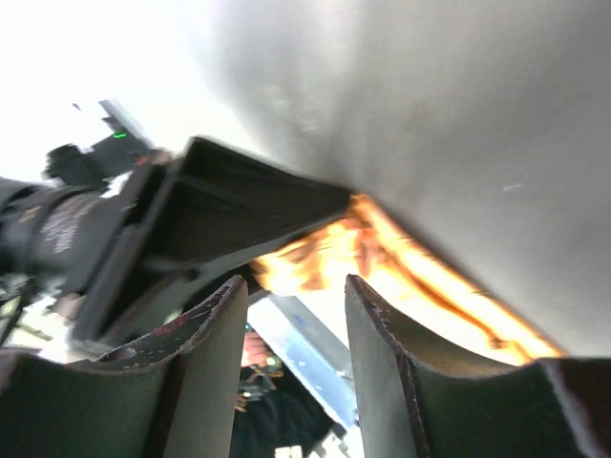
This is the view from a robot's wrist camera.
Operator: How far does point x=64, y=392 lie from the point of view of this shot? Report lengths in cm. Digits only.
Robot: 3.8
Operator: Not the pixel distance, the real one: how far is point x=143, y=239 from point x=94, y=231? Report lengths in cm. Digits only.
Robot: 3.5
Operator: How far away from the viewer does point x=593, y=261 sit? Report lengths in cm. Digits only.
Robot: 10.6
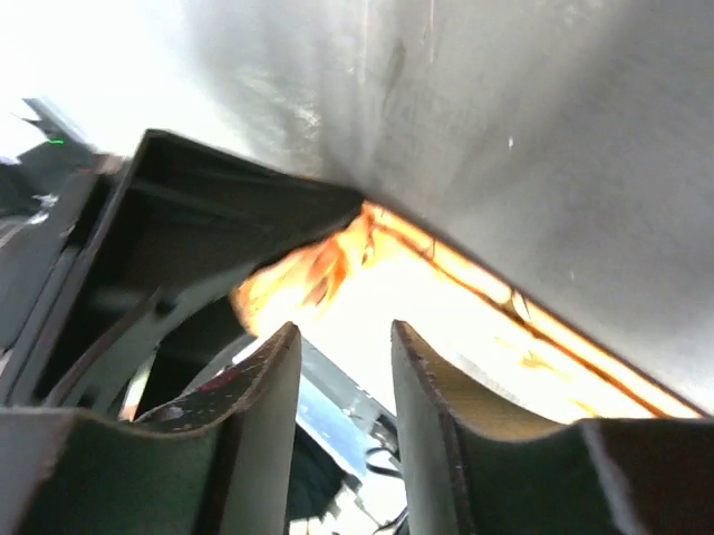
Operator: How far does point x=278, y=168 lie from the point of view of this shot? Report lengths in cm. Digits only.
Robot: 20.9
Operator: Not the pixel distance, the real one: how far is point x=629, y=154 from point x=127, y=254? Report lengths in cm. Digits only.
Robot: 14.6
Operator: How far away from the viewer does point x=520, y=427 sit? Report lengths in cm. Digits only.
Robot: 6.5
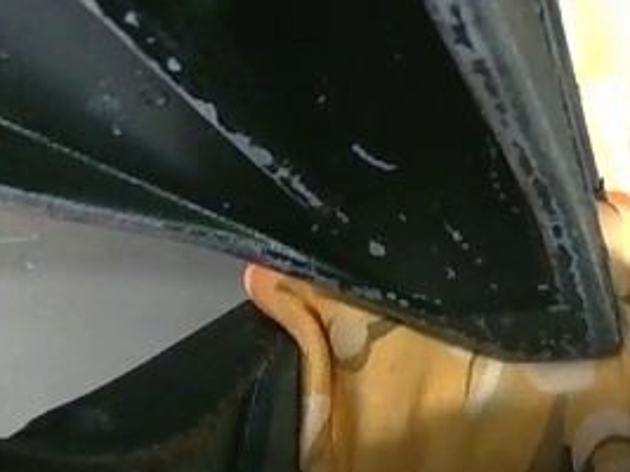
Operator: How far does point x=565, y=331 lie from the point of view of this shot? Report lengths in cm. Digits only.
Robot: 9.6
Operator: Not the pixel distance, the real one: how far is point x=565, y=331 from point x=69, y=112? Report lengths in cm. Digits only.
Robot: 5.3
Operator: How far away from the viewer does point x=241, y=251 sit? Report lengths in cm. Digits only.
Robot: 9.0
